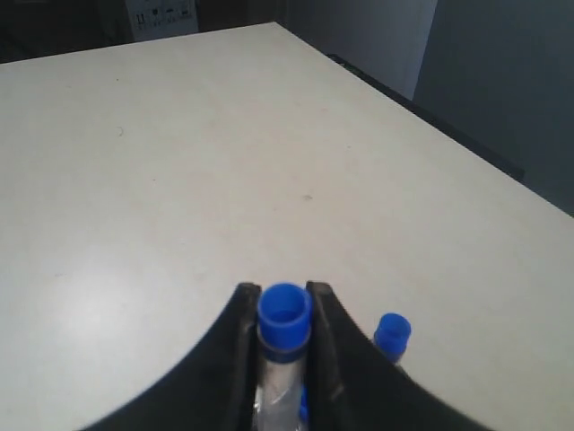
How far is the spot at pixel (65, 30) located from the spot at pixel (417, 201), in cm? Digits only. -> 149.7
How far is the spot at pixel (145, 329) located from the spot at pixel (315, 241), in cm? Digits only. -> 14.3
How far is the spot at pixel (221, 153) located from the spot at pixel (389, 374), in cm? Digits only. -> 38.7
